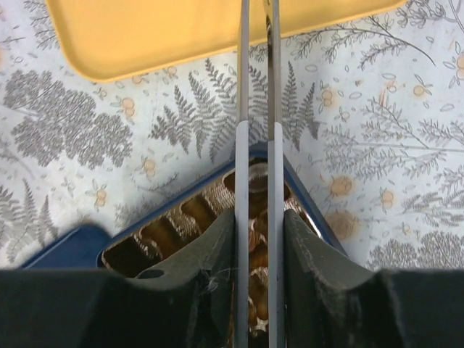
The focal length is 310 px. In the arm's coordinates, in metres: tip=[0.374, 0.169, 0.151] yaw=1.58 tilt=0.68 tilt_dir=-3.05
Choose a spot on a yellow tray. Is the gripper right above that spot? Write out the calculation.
Yellow tray: at (126, 38)
Spot straight below the gripper: (272, 165)
Gap right in the picture ~ -0.129 m
Gap up in the picture ~ 0.114 m
Picture right, in the arm's axes = (cos(yaw), sin(yaw)) = (cos(1.58), sin(1.58)) = (-0.009, 1.000)
Picture up, in the arm's axes = (-sin(yaw), cos(yaw)) = (-1.000, -0.009)
Move = gap right * picture right + gap up * picture up = -0.129 * (-0.009, 1.000) + 0.114 * (-1.000, -0.009) = (-0.113, -0.130) m
Goal = tip + move = (0.374, 0.169) + (-0.113, -0.130) = (0.261, 0.039) m
Length of the move = sqrt((-0.113)**2 + (-0.130)**2) = 0.172 m
Lined up (within 0.02 m)? 0.172 >= 0.02, so no
